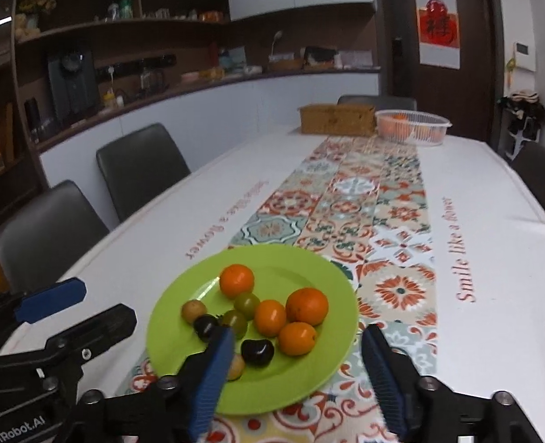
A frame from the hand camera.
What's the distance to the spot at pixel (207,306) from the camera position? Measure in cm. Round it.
29

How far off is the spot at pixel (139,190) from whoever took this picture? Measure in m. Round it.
0.98

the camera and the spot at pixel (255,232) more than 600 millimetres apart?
no

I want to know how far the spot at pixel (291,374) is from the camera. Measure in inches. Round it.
8

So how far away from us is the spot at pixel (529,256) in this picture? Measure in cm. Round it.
27

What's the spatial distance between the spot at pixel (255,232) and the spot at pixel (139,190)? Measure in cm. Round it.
76

